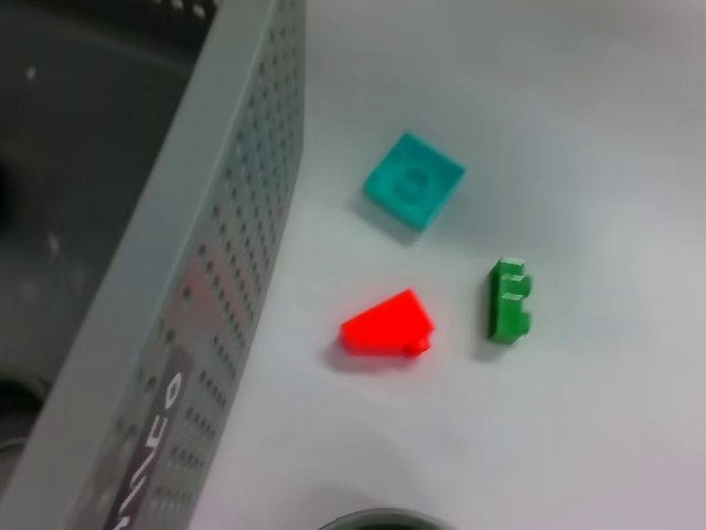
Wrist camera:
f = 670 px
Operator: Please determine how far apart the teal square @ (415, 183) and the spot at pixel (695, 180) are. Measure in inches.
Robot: approx 5.0 inches
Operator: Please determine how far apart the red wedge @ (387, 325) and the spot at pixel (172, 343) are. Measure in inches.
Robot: approx 4.7 inches
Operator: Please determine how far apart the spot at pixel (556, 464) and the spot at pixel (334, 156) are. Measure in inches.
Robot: approx 6.1 inches
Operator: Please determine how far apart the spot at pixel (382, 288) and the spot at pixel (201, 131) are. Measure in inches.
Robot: approx 6.5 inches
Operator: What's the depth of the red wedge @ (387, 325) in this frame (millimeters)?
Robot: Close to 255 millimeters.
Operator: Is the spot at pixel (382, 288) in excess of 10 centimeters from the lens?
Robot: yes
